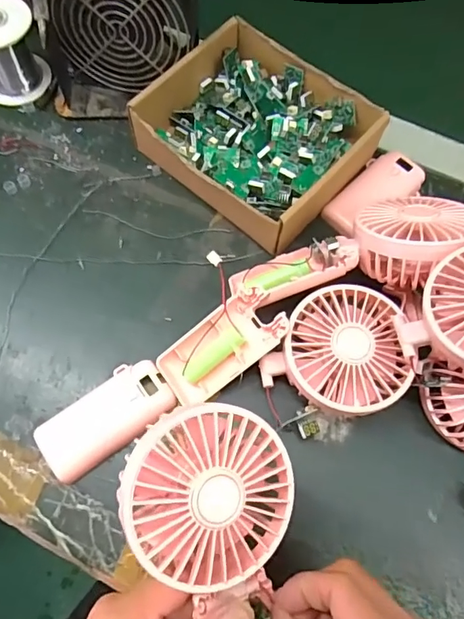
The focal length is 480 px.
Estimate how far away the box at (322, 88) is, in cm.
40.4
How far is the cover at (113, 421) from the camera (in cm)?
32.7
